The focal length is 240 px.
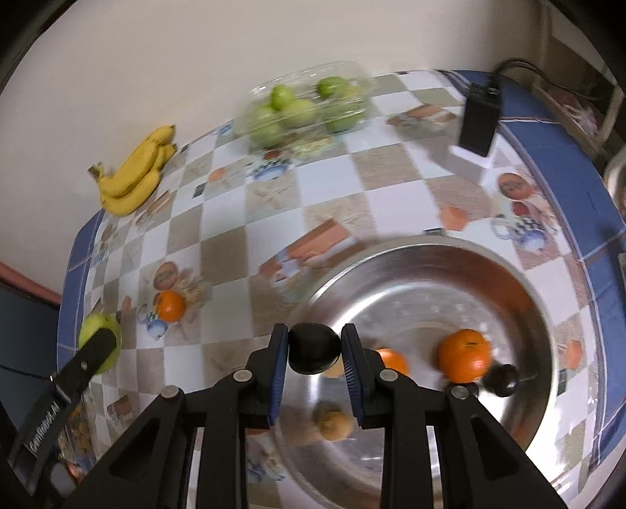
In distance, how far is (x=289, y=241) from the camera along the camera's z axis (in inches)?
9.36

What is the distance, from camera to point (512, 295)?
5.59 inches

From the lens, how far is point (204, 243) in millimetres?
272

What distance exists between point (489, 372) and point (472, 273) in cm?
8.6

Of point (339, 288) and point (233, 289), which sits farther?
point (233, 289)

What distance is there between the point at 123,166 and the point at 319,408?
0.52 m

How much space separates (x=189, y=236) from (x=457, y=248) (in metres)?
0.30

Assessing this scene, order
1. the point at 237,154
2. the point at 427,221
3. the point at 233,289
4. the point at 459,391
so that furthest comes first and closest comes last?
the point at 237,154 > the point at 233,289 > the point at 427,221 > the point at 459,391

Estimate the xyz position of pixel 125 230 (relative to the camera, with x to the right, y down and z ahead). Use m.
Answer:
(-0.363, -0.075, 0.358)

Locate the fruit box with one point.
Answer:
(305, 105)

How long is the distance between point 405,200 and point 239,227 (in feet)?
0.60

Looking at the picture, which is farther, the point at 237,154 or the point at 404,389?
the point at 237,154

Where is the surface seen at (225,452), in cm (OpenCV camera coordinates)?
(-2.2, 4.7, 4.6)

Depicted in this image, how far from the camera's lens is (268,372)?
8.2cm

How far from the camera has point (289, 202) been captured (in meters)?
0.26

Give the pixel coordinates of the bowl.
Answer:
(520, 297)

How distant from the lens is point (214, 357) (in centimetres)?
22.0

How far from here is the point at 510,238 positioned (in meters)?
0.17

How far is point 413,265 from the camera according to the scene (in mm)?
179
